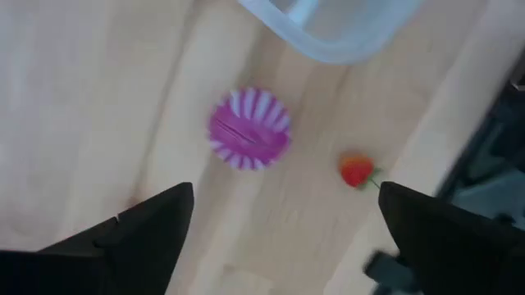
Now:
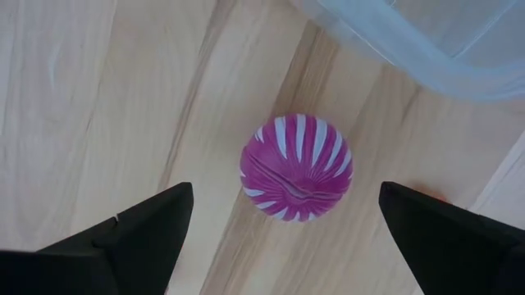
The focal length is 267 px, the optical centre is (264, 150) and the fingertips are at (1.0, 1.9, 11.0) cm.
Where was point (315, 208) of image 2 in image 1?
[262, 157]
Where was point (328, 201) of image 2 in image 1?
[272, 152]
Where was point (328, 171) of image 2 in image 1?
[271, 128]
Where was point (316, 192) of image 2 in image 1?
[261, 143]
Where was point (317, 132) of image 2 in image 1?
[262, 100]
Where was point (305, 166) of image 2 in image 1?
[252, 124]
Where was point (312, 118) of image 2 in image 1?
[260, 91]
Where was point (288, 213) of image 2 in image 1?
[242, 161]
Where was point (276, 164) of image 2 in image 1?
[232, 122]
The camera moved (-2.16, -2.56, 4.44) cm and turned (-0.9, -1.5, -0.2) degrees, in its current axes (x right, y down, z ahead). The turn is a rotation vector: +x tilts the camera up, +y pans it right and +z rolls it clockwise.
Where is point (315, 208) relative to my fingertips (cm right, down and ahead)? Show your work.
Match in image 1: (262, 157)
Lens distortion: small
Without the rotation = (262, 157) rotated by (0.9, 1.5, 0.2) degrees = (269, 153)
Parallax in y = 153 - 208 = -55 px
Pixels from centre = 153 - 150 = 3 px
Depth = (focal length · move down - pixels from centre · move ahead) / parallax = (267 · (-2.56) - 3 · 4.44) / (-55) = (-683.52 - 13.32) / (-55) = -696.84 / (-55) = 12.7 cm
Right of the camera = (x - centre x) · depth / focal length = (315 - 264) · 12.7 / 267 = 2.4 cm
Down from the camera = (y - centre y) · depth / focal length = (208 - 150) · 12.7 / 267 = 2.8 cm
Offset = (right, down, depth) - fingertips = (2.4, 2.8, 12.7) - (1.0, 1.9, 11.0) = (1.4, 0.9, 1.7) cm
If I closed now, would that point be between the fingertips? maybe
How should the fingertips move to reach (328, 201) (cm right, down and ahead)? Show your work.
Match in image 1: (272, 152)
Lens distortion: small
Without the rotation = (272, 152) rotated by (0.9, 1.5, 0.2) degrees = (279, 148)
Parallax in y = 148 - 201 = -53 px
Pixels from centre = 148 - 150 = -2 px
Depth = (focal length · move down - pixels from centre · move ahead) / parallax = (267 · (-2.56) - (-2) · 4.44) / (-53) = (-683.52 - (-8.88)) / (-53) = -674.64 / (-53) = 12.7 cm
Right of the camera = (x - centre x) · depth / focal length = (328 - 264) · 12.7 / 267 = 3.0 cm
Down from the camera = (y - centre y) · depth / focal length = (201 - 150) · 12.7 / 267 = 2.4 cm
Offset = (right, down, depth) - fingertips = (3.0, 2.4, 12.7) - (1.0, 1.9, 11.0) = (2.0, 0.5, 1.7) cm
If I closed now, would that point be between the fingertips? maybe
